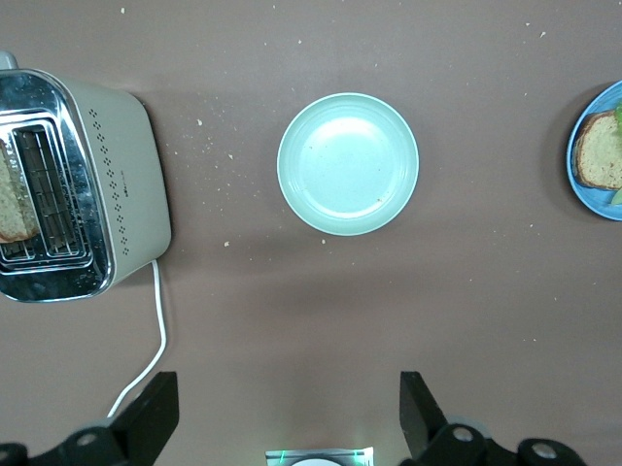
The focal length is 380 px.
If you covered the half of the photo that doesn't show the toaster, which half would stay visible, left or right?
Left.
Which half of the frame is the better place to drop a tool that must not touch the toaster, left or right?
Right.
